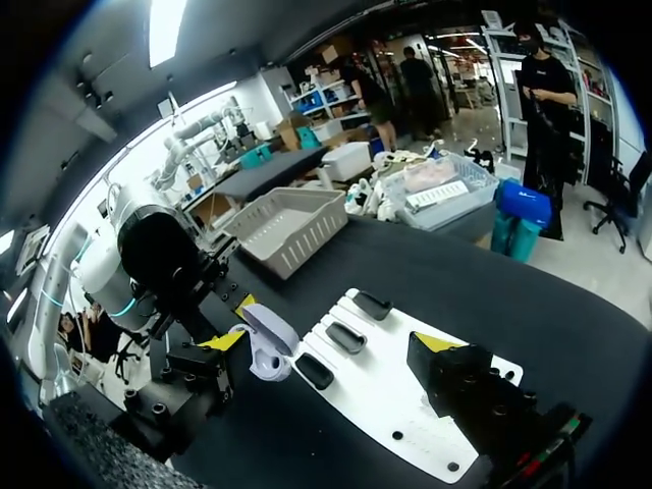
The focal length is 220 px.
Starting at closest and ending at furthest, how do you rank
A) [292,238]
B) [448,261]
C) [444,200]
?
[448,261] < [292,238] < [444,200]

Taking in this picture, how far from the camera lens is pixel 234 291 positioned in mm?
164

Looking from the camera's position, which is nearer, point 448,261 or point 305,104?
point 448,261

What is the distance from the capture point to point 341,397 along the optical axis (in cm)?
22.6

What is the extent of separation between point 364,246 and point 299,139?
3156 mm

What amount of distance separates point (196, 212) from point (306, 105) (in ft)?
10.654

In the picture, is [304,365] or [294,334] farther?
[304,365]

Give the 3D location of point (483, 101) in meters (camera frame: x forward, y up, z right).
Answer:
(3.369, 3.990, 3.943)

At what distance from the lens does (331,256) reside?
45.1 centimetres

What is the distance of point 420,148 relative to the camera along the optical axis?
282.8 centimetres

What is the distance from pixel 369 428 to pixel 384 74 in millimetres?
3629

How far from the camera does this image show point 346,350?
0.254m

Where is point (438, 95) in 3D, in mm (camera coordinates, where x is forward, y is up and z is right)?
(3479, 3736, 2510)

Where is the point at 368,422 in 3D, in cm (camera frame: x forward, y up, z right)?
(19.1, -19.2, 4.4)

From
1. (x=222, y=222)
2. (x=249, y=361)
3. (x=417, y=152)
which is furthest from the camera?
(x=222, y=222)

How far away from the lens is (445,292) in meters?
0.289

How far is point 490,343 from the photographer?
0.203 m

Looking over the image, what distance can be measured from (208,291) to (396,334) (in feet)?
0.771

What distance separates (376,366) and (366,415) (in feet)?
0.217

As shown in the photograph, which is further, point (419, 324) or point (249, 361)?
point (419, 324)

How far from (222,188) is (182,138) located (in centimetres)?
98.6

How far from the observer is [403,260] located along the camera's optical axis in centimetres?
36.9

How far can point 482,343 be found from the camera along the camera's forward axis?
0.209 metres
